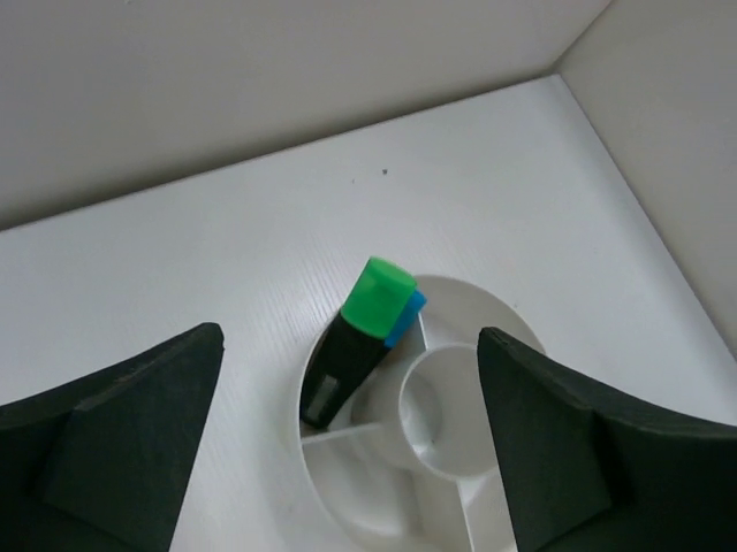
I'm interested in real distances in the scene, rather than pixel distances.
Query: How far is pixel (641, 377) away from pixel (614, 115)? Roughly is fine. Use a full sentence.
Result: The 3D distance between pixel (641, 377) and pixel (614, 115) comes to 24 cm.
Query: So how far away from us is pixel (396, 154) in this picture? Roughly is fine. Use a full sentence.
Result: From where the picture was taken, pixel (396, 154) is about 38 cm away.
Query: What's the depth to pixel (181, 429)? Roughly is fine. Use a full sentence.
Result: In this image, the depth of pixel (181, 429) is roughly 12 cm.
